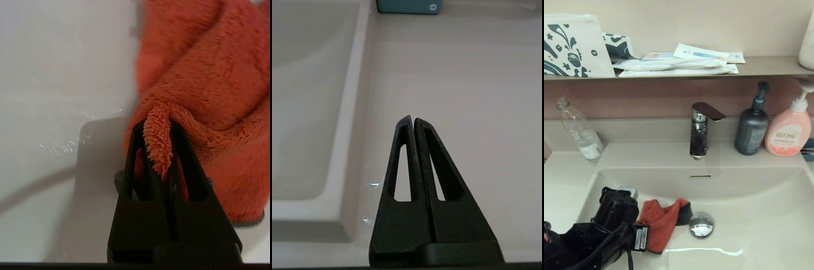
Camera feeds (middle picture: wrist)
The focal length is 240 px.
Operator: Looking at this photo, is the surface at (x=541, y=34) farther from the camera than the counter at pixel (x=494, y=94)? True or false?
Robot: True.
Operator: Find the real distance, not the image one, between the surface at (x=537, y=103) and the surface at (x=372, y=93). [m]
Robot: 0.223 m.
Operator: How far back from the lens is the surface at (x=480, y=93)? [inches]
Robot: 13.3 in.
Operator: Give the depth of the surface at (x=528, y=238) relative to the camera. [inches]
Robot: 9.3 in.
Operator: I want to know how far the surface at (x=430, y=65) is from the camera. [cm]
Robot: 36.5 cm.
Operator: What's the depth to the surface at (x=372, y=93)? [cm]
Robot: 33.1 cm.
